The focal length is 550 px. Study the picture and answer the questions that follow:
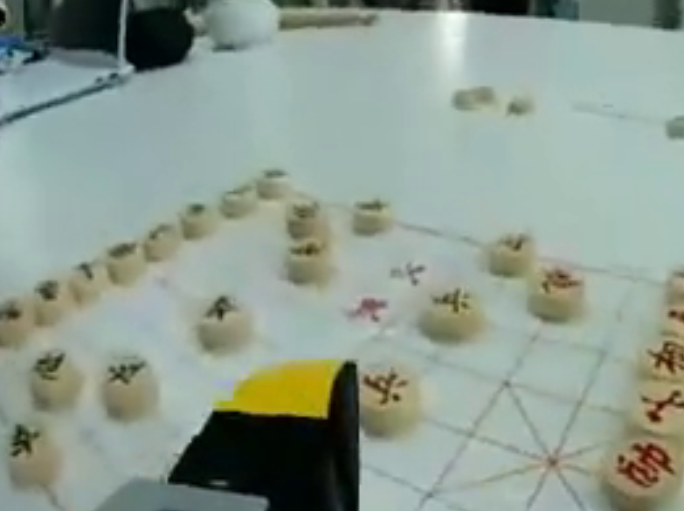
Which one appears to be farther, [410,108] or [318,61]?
[318,61]

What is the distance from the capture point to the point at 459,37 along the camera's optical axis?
895 mm

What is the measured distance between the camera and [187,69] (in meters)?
0.832

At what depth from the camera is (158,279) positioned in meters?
0.309

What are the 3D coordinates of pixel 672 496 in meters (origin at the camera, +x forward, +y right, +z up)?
(0.146, 0.095, -0.085)

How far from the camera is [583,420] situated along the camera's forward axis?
188 mm

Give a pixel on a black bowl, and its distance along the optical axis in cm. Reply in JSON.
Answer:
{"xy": [161, 35], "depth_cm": 83.6}

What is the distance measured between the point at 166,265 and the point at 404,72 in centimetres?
47.5

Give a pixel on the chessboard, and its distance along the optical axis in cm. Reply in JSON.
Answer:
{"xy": [507, 504], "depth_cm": 16.7}

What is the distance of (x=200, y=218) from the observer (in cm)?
34.4

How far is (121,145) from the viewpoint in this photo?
0.525 m

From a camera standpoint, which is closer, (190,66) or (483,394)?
(483,394)

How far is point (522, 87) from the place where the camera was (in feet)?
1.879

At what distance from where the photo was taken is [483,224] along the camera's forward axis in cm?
32.5

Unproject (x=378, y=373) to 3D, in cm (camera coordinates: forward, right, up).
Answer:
(21.2, 1.2, -4.5)

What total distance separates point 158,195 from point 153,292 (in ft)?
0.439

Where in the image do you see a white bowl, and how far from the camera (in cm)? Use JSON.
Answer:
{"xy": [245, 22], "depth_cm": 92.7}

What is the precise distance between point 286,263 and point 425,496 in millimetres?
153

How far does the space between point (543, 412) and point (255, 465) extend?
0.144m

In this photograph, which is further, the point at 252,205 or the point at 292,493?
the point at 252,205
